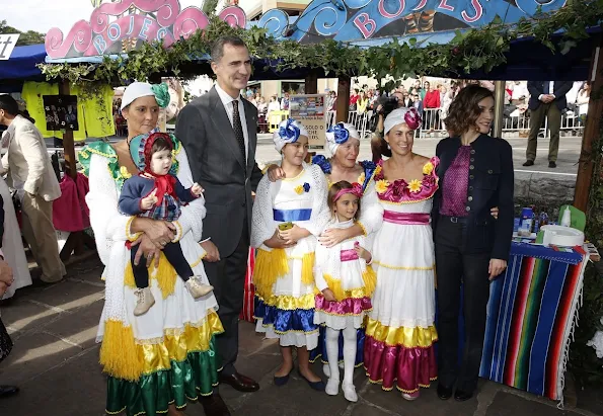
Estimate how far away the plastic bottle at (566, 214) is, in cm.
351.2
